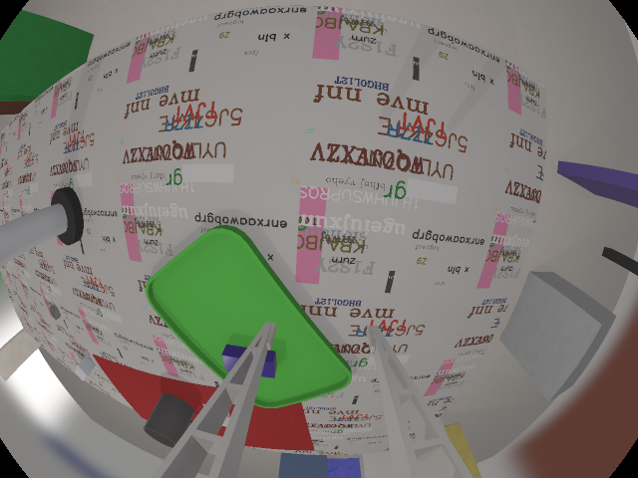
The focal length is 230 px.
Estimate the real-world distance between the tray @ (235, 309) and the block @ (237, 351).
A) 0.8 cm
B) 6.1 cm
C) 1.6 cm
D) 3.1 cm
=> B)
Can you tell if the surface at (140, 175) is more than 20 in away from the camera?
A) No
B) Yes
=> A)
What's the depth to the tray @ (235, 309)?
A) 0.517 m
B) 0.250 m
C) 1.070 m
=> B)
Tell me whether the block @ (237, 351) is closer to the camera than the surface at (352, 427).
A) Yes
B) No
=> A)
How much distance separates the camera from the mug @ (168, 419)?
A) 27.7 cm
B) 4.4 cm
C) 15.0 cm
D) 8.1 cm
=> A)
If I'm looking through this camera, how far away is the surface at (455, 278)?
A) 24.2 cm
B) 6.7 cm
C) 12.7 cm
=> A)
